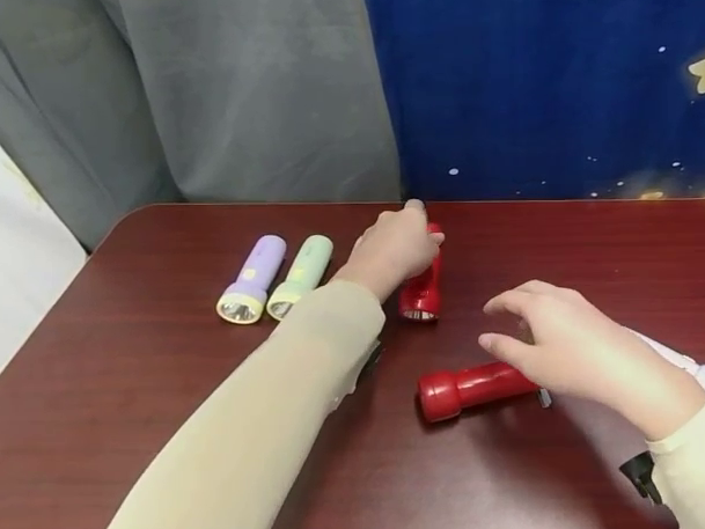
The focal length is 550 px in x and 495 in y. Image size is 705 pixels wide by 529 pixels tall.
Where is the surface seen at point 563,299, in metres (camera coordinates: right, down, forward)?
(0.151, 0.030, 0.378)

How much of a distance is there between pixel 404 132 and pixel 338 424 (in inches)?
14.27

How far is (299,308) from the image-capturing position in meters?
0.440

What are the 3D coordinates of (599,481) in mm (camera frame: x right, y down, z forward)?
(208, 207, 452)

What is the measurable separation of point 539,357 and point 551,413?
163 millimetres

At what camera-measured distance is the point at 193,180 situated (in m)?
0.811

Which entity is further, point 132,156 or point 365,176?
point 132,156

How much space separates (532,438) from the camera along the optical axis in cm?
48.8

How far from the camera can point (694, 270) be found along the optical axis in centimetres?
58.2

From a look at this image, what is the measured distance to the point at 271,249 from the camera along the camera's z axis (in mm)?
672

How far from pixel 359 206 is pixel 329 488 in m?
0.387

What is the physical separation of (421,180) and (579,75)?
24.8cm

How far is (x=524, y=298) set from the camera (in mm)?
399

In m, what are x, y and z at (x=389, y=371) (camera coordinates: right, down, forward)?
(0.038, 0.117, 0.563)

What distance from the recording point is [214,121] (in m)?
0.717

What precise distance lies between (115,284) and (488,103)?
1.607 ft

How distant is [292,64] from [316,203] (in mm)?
225

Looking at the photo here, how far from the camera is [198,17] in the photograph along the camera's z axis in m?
0.608

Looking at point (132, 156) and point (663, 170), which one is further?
point (132, 156)

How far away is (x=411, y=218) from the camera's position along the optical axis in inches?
21.25
